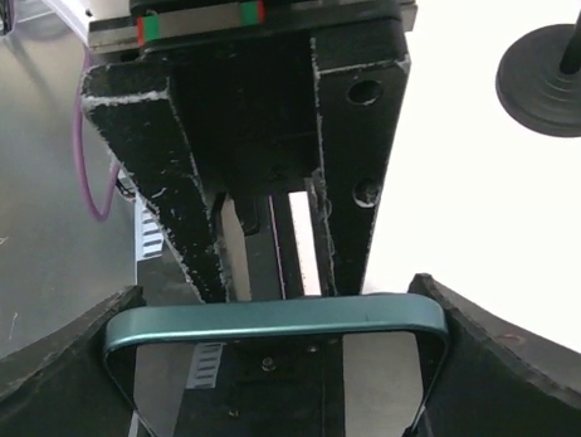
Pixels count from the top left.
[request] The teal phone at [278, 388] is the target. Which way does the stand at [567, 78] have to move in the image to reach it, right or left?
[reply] left
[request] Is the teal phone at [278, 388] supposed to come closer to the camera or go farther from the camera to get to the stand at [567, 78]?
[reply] farther
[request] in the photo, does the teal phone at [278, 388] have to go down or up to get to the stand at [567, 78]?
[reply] up
